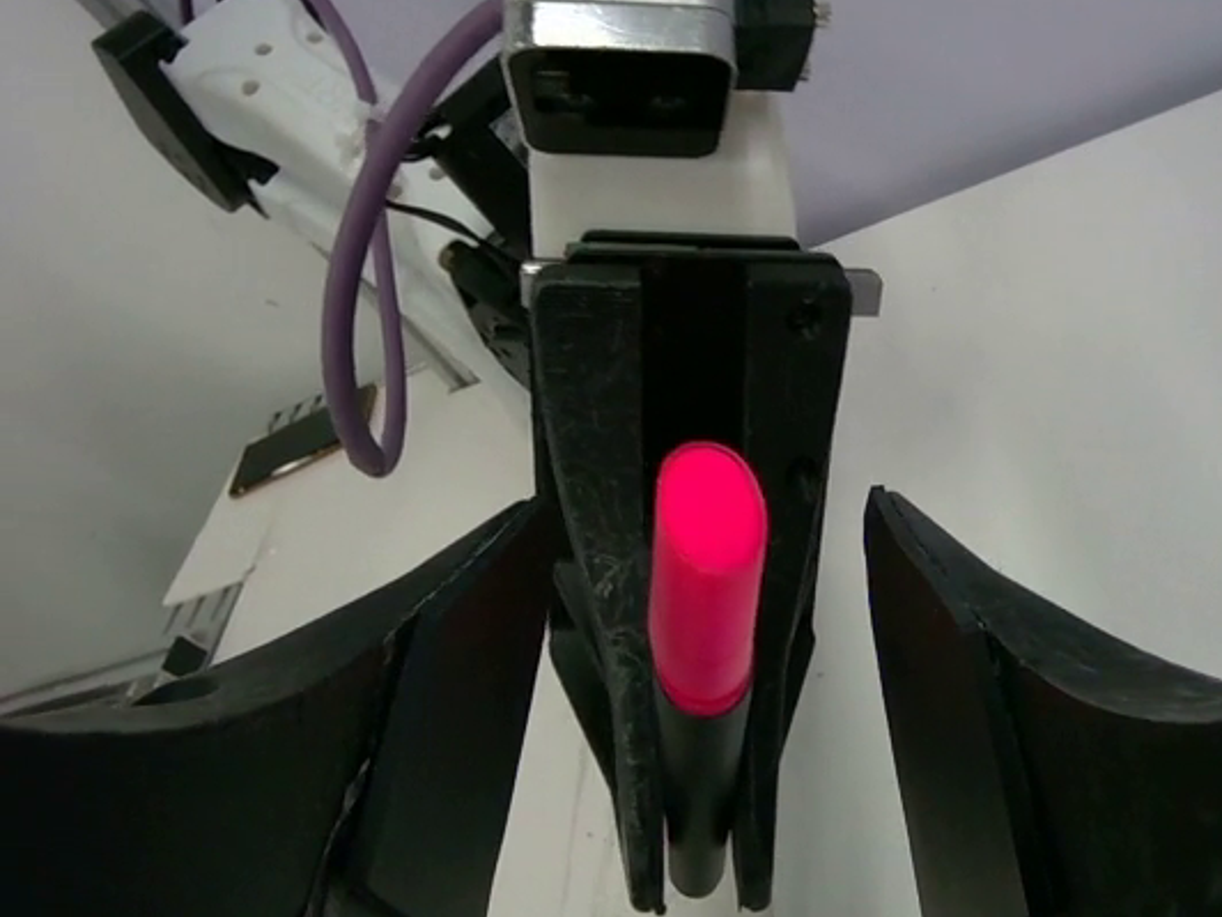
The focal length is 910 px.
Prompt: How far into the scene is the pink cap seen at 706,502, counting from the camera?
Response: The pink cap seen at 706,502 sits about 13 cm away.

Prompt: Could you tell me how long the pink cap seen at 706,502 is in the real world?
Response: around 4 cm

